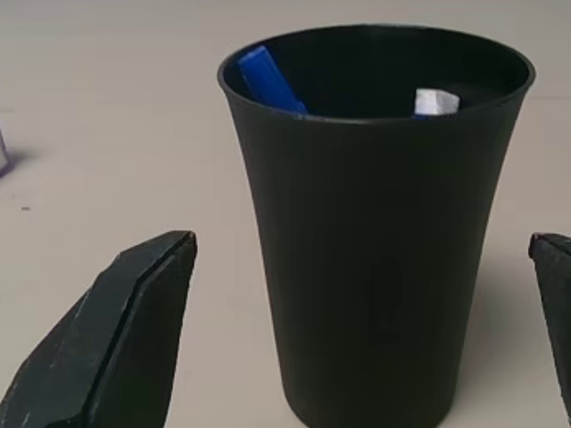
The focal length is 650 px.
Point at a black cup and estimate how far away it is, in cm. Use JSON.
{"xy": [374, 251], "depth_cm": 16.2}
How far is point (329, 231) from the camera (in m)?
0.161
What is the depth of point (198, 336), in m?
0.252
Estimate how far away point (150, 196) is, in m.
0.356
